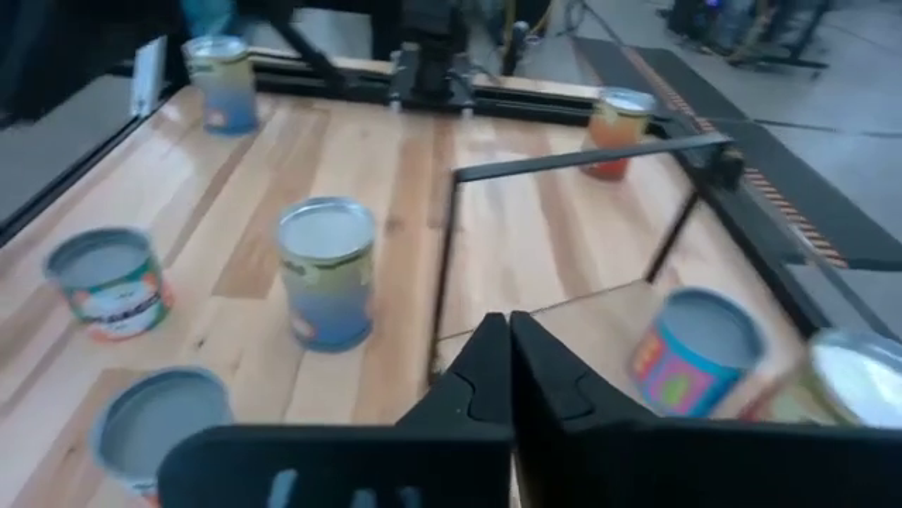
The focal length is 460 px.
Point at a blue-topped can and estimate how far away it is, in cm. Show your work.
Pixel: (217, 55)
Edge pixels: (201, 88), (252, 80)
Span in the image = √((252 - 201)² + (88 - 80)²) = 52 px
Real span ≈ 6.0 cm
Depth = focal length × real span / span in the image = 460 × 6.0 / 52 = 53.1 cm
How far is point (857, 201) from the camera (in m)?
2.865
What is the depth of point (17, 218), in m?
0.421
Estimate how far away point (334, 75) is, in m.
0.701
